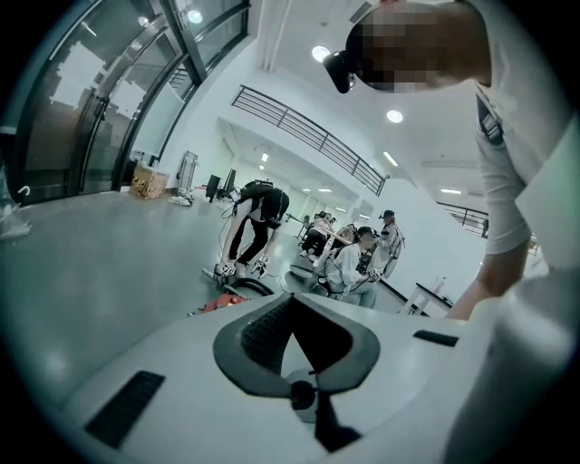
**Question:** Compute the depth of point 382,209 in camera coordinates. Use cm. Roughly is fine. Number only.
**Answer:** 469

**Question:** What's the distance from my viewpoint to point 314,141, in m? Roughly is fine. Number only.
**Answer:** 4.07

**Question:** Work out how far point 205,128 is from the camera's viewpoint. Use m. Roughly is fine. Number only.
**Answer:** 2.72

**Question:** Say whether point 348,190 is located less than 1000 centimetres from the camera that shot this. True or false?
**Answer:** True

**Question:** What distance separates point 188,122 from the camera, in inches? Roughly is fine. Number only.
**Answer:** 78

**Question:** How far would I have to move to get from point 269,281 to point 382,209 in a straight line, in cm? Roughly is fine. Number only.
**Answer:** 511

